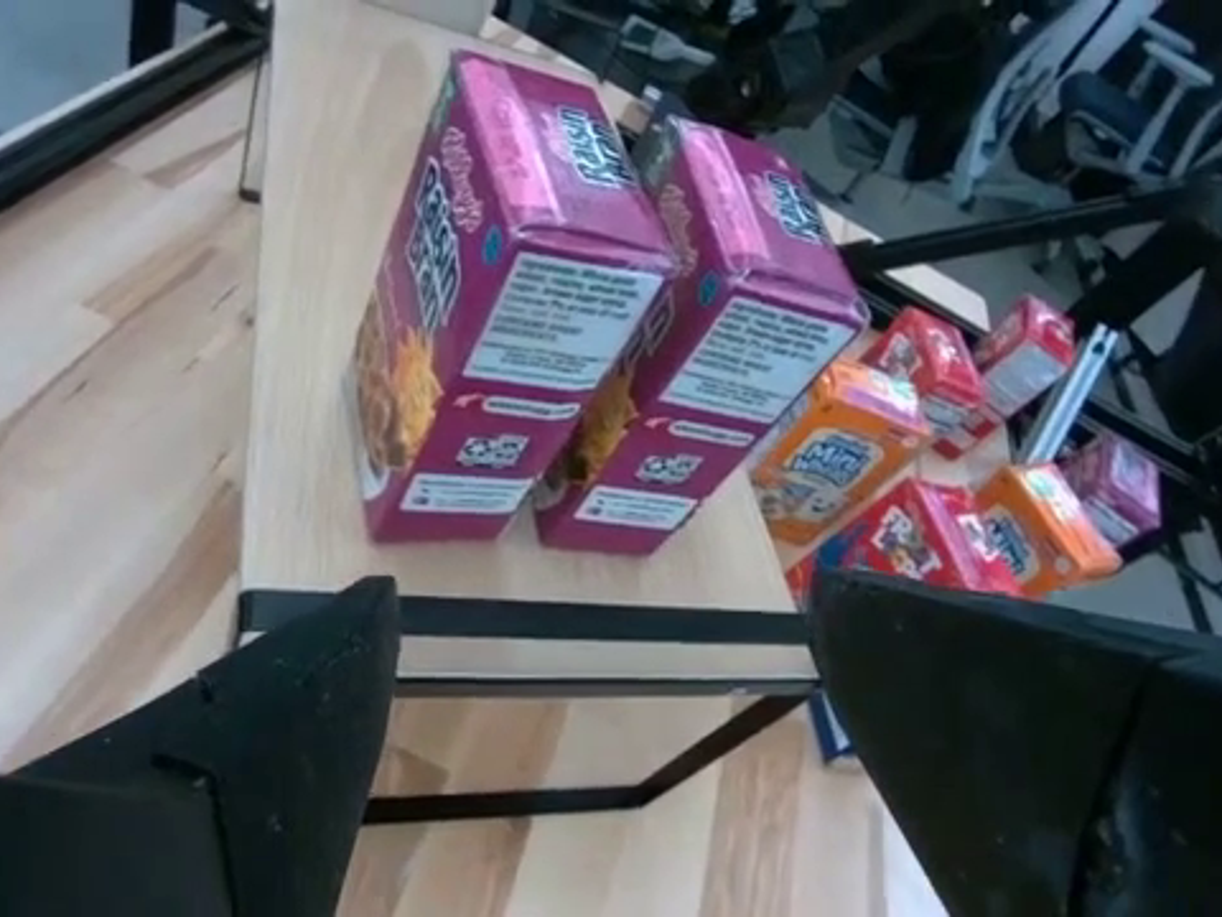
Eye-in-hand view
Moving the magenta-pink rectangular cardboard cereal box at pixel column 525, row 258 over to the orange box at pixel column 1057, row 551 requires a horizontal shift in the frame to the right.
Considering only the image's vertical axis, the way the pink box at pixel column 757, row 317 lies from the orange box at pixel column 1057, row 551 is up.
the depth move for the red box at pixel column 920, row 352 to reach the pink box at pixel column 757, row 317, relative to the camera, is closer
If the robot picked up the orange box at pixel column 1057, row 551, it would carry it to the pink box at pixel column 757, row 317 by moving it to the left in the frame.
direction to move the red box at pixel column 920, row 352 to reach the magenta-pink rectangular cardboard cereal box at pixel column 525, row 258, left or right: left
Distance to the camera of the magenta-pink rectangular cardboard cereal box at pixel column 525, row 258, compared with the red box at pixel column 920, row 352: closer.
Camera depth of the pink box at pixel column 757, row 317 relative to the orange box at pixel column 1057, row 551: closer.
